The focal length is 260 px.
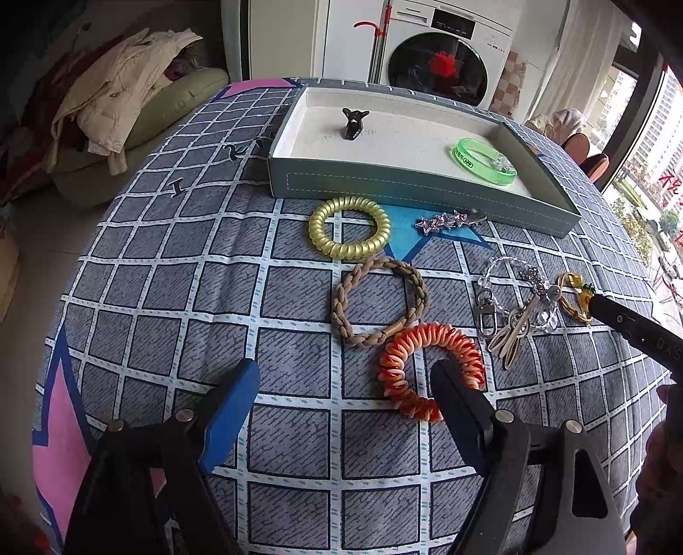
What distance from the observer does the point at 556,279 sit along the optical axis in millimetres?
175

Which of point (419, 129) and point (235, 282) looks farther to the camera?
point (419, 129)

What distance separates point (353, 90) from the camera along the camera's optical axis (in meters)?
0.266

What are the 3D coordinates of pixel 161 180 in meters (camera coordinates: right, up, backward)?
(-0.179, 0.109, -0.195)

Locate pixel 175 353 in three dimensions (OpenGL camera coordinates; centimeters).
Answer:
(-9.1, -3.3, -11.8)

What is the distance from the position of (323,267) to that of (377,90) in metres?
0.277

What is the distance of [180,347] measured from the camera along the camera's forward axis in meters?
0.121

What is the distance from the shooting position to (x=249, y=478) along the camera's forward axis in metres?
0.092

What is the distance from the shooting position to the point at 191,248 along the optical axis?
0.508 ft

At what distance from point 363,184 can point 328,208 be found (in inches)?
1.16

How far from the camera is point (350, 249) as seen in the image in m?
0.153

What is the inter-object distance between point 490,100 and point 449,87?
245mm

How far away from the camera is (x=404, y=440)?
0.108 m

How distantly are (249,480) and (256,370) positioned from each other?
5.4cm

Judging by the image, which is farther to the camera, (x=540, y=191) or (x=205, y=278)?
(x=540, y=191)

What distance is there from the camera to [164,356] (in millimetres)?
117

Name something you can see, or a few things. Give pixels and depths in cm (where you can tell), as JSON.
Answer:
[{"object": "star clip", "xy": [448, 221], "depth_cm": 17.6}, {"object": "crystal keychain", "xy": [517, 299], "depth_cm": 15.7}, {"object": "gold coil tie", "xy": [349, 227]}, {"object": "teal tray", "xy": [406, 188], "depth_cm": 17.2}, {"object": "green bangle", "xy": [483, 160]}, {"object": "brown braided band", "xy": [380, 301]}]

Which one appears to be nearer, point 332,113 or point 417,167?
point 417,167
